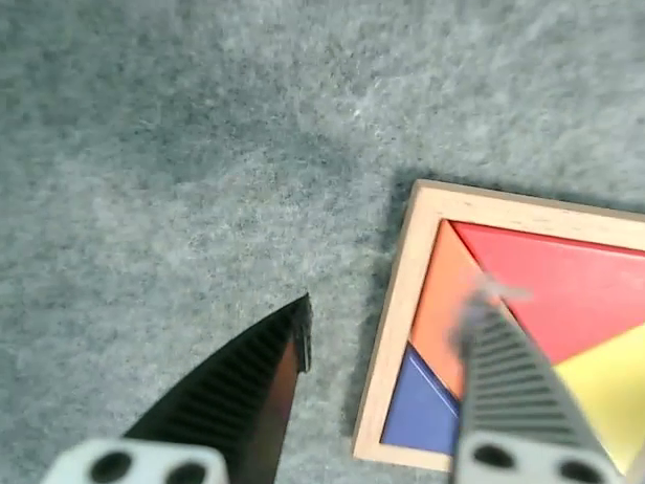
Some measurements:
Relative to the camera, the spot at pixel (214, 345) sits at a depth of 19.0 centimetres.
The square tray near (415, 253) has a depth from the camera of 16.1 centimetres.
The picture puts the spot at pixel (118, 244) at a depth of 17.4 centimetres.
